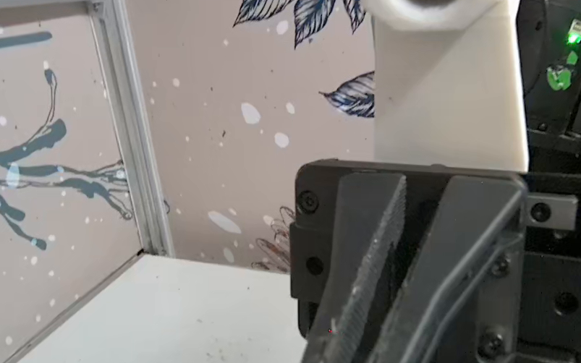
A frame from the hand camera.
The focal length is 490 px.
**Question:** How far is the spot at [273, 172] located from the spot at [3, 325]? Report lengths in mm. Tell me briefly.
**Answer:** roughly 425 millimetres

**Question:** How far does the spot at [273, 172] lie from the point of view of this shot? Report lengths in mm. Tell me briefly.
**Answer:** Close to 801 millimetres.

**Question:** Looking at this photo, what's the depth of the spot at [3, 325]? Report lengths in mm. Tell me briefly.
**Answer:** The depth is 689 millimetres.

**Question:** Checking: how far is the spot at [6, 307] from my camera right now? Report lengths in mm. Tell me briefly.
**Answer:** The spot at [6, 307] sits about 692 millimetres away.

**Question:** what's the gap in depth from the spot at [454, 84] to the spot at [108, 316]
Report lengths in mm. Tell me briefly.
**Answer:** Close to 584 millimetres.

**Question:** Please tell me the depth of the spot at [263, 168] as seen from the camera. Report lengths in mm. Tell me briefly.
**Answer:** It's roughly 805 millimetres from the lens.

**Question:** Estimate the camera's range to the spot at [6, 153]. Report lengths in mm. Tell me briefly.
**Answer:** 689 millimetres or so.

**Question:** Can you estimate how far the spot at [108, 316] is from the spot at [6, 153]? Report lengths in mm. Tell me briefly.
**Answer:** Approximately 247 millimetres.

